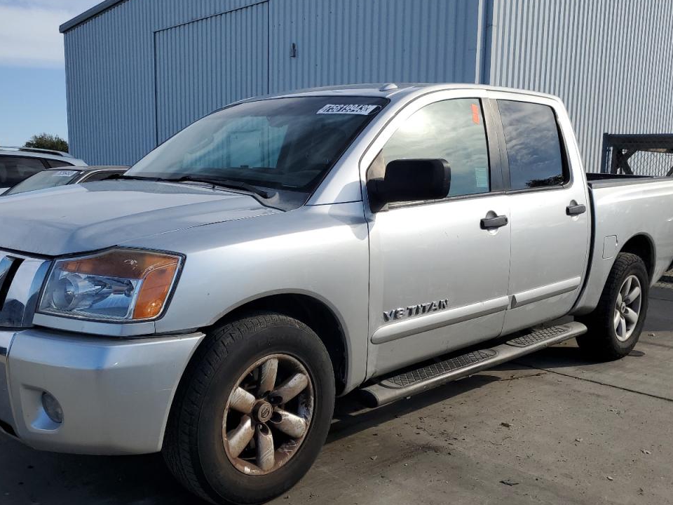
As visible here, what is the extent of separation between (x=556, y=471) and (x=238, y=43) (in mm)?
11565

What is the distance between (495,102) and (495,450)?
2.05 metres

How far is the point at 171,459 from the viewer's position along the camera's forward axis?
279 cm

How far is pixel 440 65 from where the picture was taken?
10149 mm

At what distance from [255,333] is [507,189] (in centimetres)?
206

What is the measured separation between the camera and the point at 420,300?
3601mm

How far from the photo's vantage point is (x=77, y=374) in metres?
2.48

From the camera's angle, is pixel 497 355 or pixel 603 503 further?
pixel 497 355

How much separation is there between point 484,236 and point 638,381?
2.04 m

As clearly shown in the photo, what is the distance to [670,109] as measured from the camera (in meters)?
15.3

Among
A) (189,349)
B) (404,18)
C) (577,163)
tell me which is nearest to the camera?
(189,349)

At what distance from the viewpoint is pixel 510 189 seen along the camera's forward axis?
169 inches

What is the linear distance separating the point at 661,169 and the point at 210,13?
31.4 ft

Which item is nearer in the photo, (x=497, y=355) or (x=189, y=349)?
(x=189, y=349)

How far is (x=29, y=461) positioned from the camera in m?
3.47

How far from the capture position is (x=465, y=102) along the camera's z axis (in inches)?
166

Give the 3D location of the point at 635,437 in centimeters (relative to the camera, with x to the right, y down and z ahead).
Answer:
(165, 102, 406)

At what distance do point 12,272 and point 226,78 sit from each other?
1172 cm

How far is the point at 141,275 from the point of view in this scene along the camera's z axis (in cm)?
261

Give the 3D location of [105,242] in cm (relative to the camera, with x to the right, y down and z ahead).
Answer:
(-86, -4, 266)

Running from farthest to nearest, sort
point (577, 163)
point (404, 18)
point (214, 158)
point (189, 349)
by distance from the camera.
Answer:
point (404, 18), point (577, 163), point (214, 158), point (189, 349)

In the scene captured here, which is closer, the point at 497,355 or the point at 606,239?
the point at 497,355

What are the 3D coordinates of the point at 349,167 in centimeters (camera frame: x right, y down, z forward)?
(6, -39, 341)
